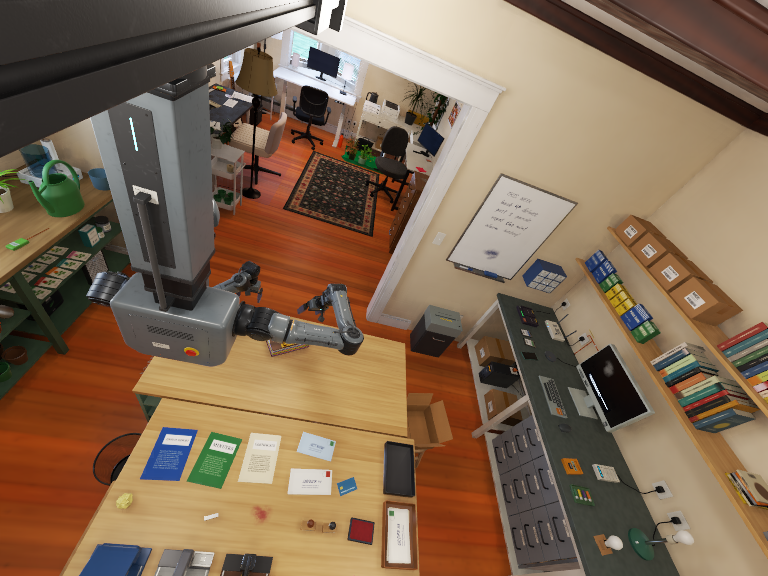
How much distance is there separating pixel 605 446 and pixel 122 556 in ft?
8.564

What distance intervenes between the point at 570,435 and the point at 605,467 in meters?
0.241

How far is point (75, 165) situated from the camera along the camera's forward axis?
87.91 inches

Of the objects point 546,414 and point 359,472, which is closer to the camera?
point 359,472

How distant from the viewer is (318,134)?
610.5 cm

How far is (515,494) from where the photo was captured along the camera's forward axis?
225.1 cm

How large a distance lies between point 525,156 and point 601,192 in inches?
26.37

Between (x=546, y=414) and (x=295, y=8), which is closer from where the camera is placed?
(x=295, y=8)

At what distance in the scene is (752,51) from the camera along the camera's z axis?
653 mm

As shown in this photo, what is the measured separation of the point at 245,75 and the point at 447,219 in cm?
249.8

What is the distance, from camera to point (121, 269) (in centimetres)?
260.8

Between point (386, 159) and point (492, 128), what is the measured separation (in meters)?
3.291

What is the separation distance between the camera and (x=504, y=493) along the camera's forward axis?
2305 millimetres

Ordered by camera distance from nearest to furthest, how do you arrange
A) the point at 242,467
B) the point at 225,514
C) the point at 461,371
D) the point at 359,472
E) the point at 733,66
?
the point at 733,66 < the point at 225,514 < the point at 242,467 < the point at 359,472 < the point at 461,371

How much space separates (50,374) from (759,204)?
14.690 ft

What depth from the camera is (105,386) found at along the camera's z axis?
213.6cm

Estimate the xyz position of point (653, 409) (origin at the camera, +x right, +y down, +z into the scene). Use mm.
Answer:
(1741, 785, 2029)

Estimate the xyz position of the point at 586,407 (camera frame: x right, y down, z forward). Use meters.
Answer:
(1.487, 0.878, 2.307)

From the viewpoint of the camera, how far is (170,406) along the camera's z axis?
4.702 feet

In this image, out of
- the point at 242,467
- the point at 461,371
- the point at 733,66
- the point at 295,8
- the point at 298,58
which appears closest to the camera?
the point at 295,8

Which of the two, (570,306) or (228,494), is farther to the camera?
(570,306)

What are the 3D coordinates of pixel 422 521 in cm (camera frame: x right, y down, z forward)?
(27.3, 165.6, 222.8)

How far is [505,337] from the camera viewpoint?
348.2 cm
